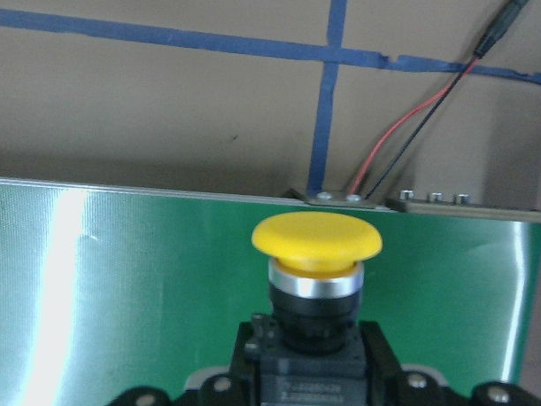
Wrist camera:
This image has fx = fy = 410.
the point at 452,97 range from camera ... 0.263 meters
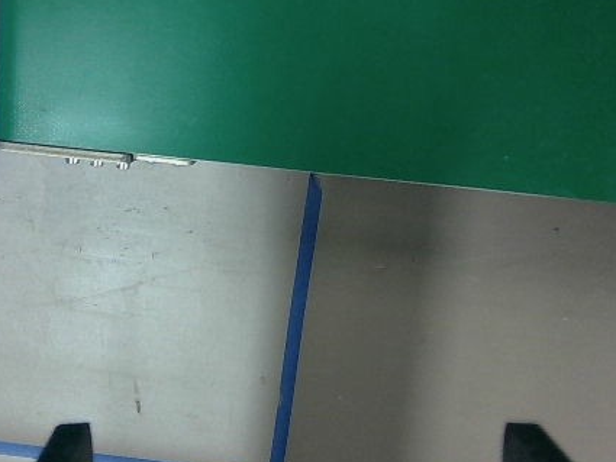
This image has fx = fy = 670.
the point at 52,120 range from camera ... 0.353 meters
